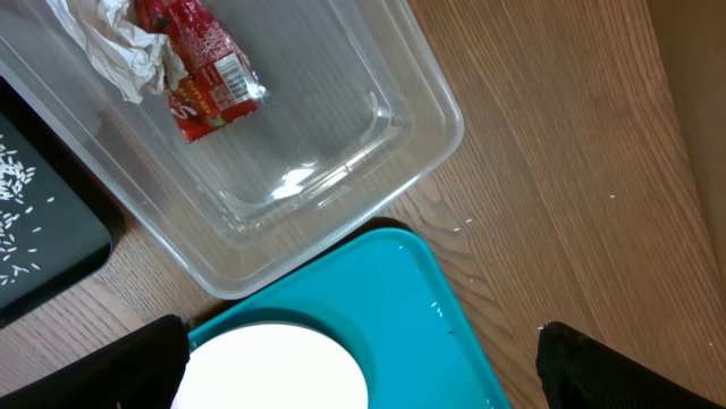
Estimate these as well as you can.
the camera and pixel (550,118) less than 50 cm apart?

Yes.

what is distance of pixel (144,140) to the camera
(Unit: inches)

11.0 in.

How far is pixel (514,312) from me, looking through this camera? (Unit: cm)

39.7 cm.

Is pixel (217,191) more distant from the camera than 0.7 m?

No.

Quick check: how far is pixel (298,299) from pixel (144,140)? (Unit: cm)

18.3 cm.

